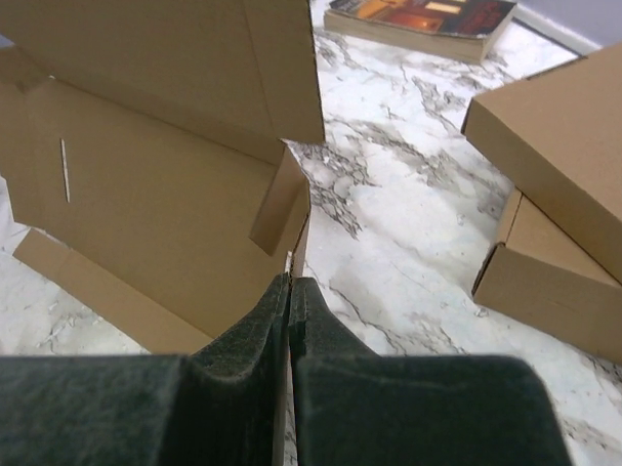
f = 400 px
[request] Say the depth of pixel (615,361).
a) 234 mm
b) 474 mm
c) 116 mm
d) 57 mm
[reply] a
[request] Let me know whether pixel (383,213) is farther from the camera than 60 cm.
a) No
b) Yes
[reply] a
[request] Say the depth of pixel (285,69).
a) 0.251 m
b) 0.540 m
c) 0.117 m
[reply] c
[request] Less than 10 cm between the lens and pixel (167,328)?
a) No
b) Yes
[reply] a
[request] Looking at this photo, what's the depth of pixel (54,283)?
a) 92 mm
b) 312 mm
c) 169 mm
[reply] b
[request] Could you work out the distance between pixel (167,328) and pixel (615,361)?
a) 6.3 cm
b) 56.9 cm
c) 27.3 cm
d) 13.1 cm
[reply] c
